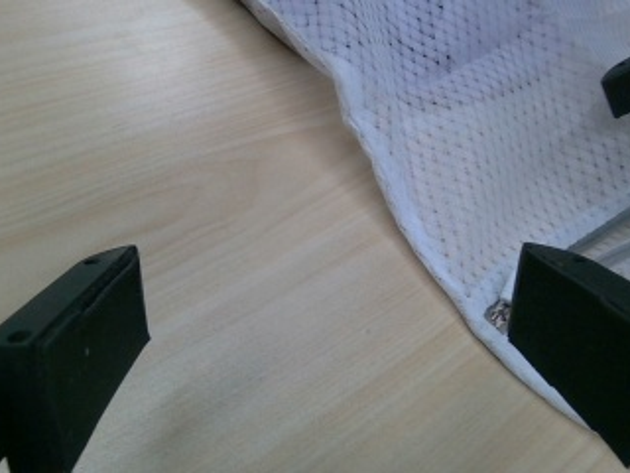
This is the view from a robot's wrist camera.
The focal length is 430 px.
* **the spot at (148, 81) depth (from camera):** 210 millimetres
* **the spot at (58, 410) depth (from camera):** 60 millimetres
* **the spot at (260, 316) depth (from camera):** 162 millimetres
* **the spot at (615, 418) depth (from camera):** 75 millimetres
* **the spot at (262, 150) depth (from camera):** 203 millimetres
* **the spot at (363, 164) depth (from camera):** 211 millimetres
